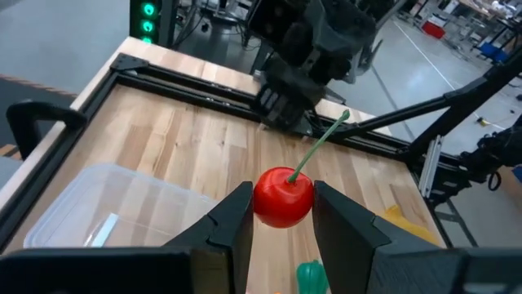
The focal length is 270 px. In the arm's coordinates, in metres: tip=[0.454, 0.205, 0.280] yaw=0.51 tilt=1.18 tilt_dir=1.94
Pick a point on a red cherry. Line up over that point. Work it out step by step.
Red cherry: at (283, 196)
Where the gripper would land: (287, 195)
Offset right in the image ~ -0.006 m
Offset up in the image ~ -0.009 m
Image right, in the arm's axes = (cos(yaw), sin(yaw)) = (cos(0.51), sin(0.51)) = (0.873, 0.488)
Image up, in the arm's axes = (-sin(yaw), cos(yaw)) = (-0.488, 0.873)
Move = offset right * image right + offset up * image up = -0.006 * (0.873, 0.488) + (-0.009) * (-0.488, 0.873) = (-0.001, -0.011) m
New position = tip + move = (0.454, 0.205) + (-0.001, -0.011) = (0.453, 0.194) m
Length of the move = sqrt((-0.001)**2 + (-0.011)**2) = 0.011 m
Lined up before moving (within 0.02 m)? 0.011 < 0.02, so yes
